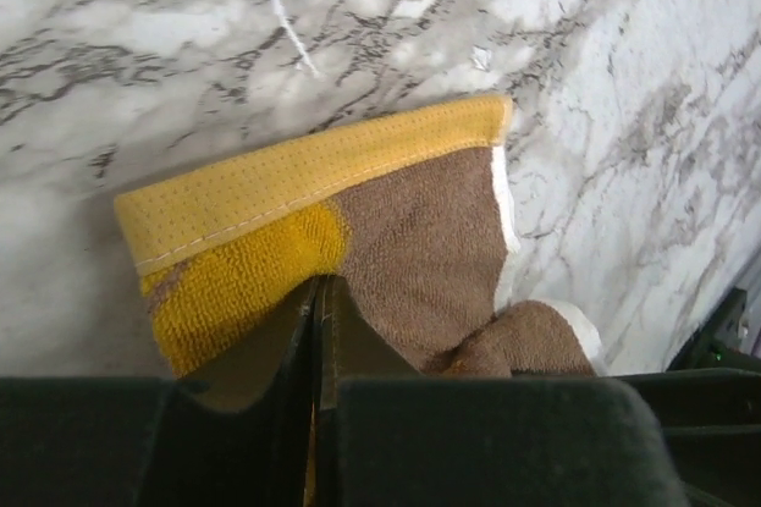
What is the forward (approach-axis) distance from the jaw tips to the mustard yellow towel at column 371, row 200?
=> About 0.5 in.
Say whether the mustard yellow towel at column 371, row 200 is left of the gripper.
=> no
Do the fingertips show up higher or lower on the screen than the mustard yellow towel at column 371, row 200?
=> Lower.
